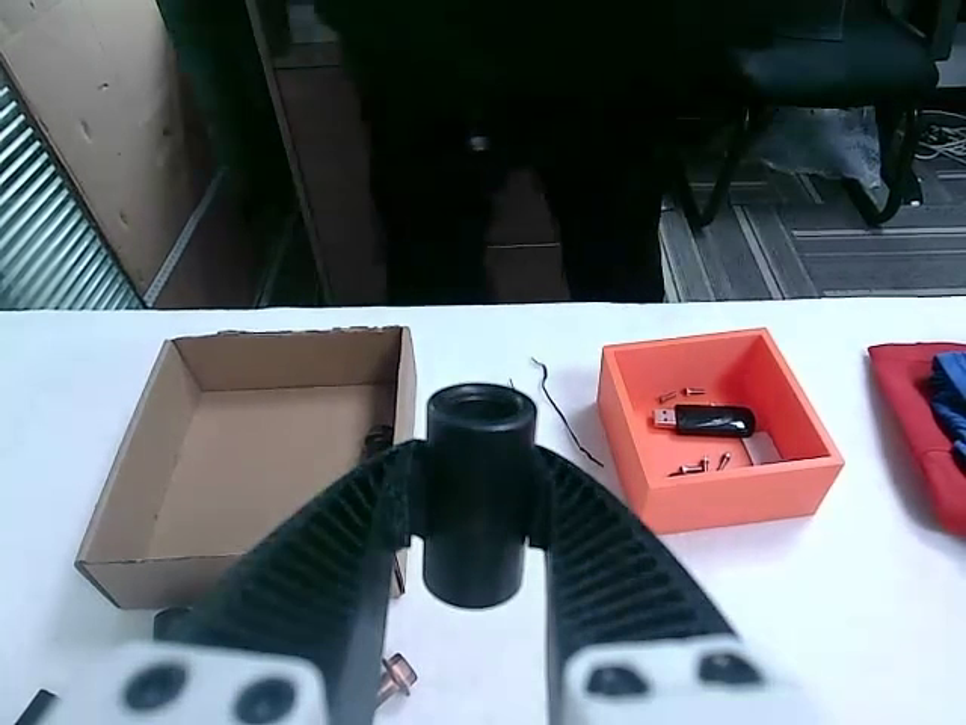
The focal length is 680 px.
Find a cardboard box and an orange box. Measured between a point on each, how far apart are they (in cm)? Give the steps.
Cardboard box: at (249, 422), depth ≈ 43.1 cm
Orange box: at (740, 369), depth ≈ 41.7 cm
Gap across the image ≈ 30.8 cm
Depth gap = 43.1 - 41.7 = 1.4 cm
Total distance = sqrt(gap across the image^2 + depth gap^2) = sqrt(30.8^2 + 1.4^2) = 30.8 cm
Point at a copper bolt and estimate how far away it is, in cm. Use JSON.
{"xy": [397, 678], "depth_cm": 30.8}
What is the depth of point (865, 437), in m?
0.407
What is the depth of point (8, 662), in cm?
33.4
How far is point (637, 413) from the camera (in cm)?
42.0
